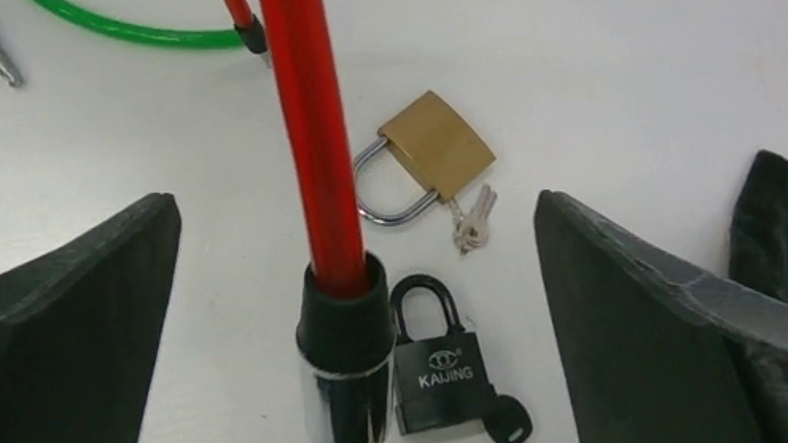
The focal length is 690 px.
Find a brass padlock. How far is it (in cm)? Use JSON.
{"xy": [435, 145], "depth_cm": 46.2}
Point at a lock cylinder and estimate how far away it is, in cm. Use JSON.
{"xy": [346, 333], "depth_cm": 12.0}
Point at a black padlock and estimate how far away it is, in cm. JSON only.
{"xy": [444, 392], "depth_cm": 38.2}
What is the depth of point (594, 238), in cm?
11.4
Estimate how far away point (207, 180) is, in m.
0.438
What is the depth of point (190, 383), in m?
0.385
